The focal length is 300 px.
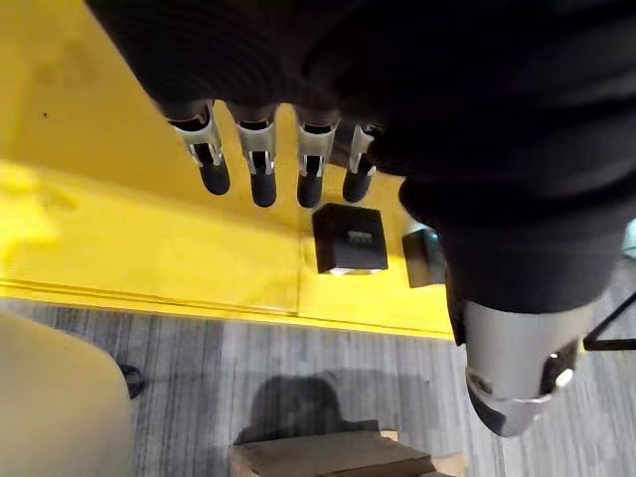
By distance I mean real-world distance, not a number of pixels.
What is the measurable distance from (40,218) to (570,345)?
41.7 cm

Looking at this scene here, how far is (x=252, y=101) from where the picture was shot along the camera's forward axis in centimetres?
8.6

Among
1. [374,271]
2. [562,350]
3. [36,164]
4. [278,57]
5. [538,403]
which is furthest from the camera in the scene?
[374,271]

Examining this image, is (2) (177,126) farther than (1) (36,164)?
No

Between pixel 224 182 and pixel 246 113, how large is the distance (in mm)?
84

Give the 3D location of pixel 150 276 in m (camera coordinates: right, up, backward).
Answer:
(-0.192, -0.031, -0.330)

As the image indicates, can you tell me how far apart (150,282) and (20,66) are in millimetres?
272

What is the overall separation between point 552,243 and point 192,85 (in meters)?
0.095

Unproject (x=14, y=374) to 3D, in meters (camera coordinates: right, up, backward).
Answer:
(-0.101, -0.040, -0.096)

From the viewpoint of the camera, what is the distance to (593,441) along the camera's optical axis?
40.46 inches

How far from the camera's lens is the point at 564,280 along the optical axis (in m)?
0.073

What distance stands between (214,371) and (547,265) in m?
0.587

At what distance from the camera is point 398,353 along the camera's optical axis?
2.530ft

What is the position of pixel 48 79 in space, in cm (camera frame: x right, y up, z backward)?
(-30.5, 18.6, -32.6)

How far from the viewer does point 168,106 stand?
9.5 cm

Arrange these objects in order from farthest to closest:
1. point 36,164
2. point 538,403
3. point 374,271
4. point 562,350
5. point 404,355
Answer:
1. point 404,355
2. point 374,271
3. point 36,164
4. point 538,403
5. point 562,350

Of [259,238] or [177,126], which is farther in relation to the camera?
[259,238]

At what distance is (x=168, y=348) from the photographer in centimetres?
52.5

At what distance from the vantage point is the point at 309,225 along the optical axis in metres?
0.450

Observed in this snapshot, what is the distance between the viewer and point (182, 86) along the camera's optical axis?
80 mm

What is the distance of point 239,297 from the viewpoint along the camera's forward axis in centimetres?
37.3

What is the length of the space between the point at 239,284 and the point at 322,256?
0.124 metres

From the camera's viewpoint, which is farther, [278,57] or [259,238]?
[259,238]
